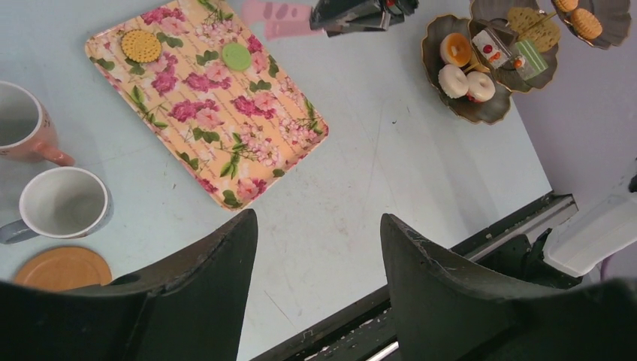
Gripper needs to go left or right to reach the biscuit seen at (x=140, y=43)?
left
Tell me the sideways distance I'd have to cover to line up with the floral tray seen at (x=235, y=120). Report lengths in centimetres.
left by 12.2 cm
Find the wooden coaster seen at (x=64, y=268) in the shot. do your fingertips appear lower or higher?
higher
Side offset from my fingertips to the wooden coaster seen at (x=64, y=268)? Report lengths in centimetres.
left by 28.3 cm
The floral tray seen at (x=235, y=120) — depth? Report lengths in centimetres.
47.5 cm
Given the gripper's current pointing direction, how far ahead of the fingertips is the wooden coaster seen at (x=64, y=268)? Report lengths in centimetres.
7.1 cm
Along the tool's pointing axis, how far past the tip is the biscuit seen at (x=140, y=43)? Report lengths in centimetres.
34.6 cm
